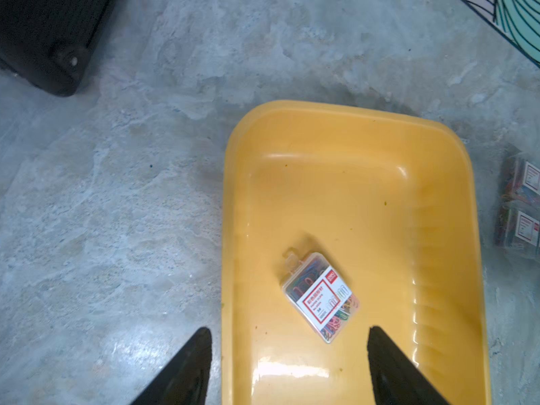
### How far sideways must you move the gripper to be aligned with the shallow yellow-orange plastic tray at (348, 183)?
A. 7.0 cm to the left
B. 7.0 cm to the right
B

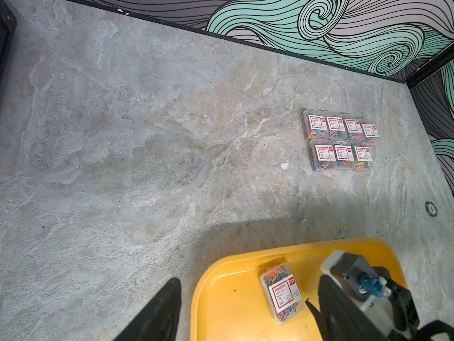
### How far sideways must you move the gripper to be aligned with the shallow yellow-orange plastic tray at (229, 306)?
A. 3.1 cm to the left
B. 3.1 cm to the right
A

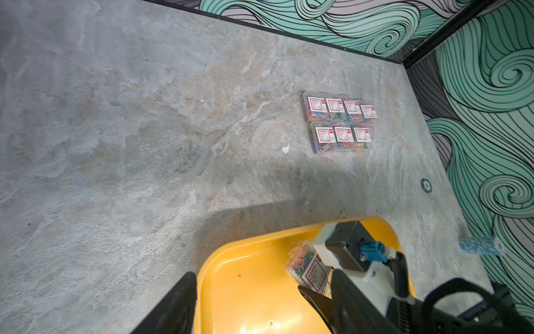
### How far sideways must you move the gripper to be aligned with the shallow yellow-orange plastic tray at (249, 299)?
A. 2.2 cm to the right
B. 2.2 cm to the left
B

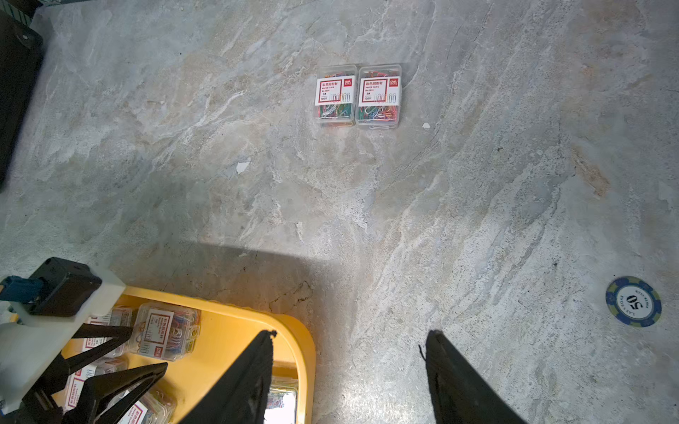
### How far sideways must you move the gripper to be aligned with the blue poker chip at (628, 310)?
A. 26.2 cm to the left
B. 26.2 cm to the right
B

